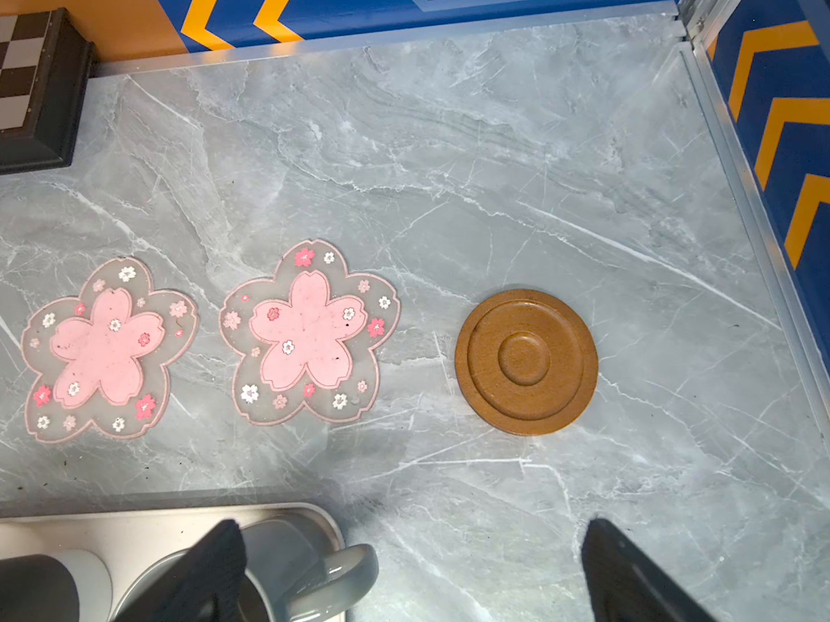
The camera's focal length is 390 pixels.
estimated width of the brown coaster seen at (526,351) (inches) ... 4
